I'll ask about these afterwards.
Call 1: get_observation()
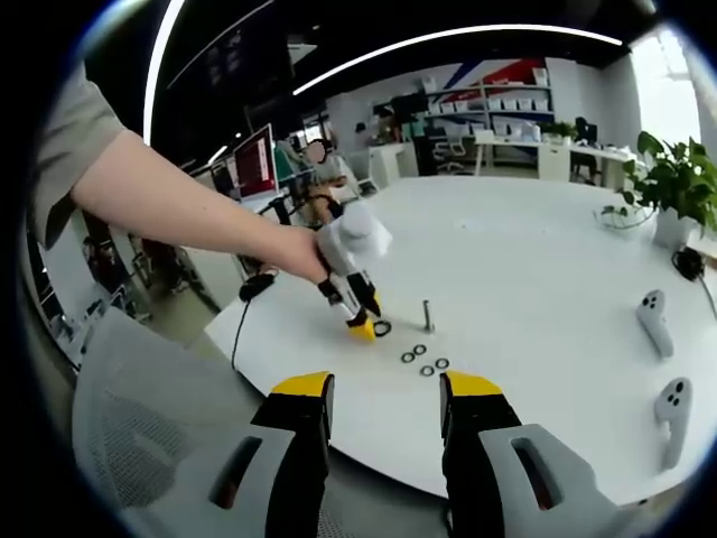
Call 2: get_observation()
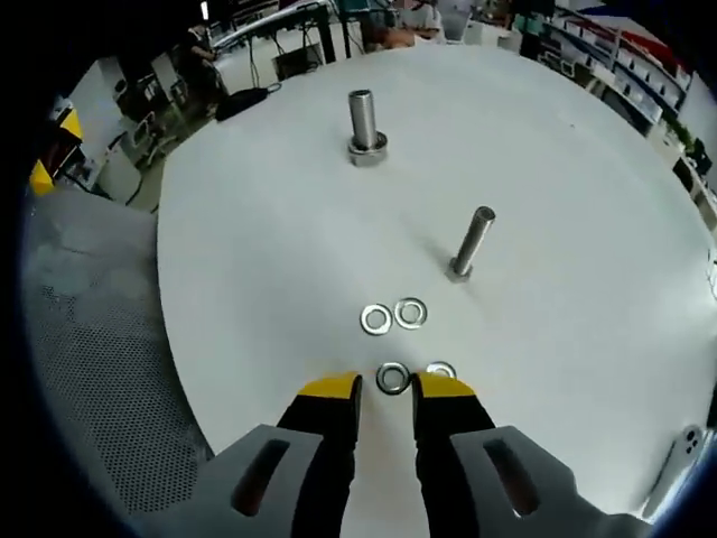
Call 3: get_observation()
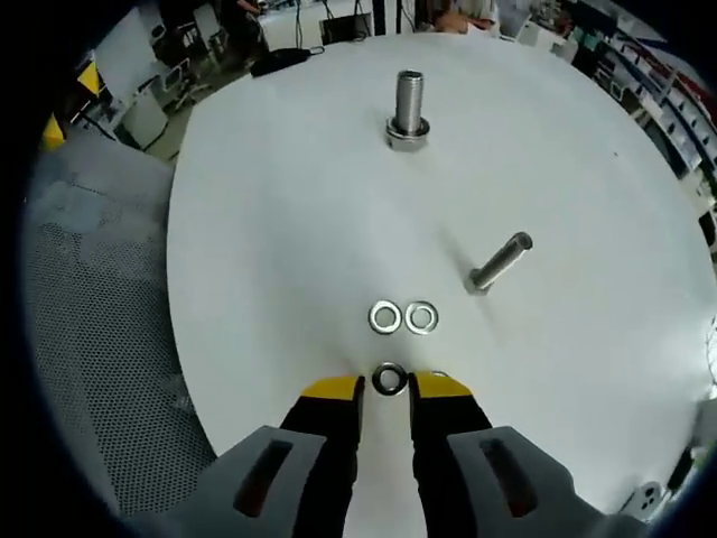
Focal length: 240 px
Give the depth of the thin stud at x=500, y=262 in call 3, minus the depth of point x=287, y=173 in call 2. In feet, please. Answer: -0.3
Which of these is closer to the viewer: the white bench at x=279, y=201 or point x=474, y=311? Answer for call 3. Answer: point x=474, y=311
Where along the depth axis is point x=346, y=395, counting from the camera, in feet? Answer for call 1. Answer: 0.9
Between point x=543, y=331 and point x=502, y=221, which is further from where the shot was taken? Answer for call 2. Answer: point x=502, y=221
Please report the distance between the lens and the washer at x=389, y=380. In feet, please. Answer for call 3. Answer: 0.4
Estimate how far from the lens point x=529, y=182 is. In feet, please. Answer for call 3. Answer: 0.5
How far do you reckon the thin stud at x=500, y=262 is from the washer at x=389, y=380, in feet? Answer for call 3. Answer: 0.3
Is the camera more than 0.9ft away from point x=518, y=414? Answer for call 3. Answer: No.
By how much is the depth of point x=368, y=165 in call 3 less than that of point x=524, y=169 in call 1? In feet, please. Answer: 11.2
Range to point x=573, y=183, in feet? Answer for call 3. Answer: 0.5
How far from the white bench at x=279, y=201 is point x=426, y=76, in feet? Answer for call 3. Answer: 0.8
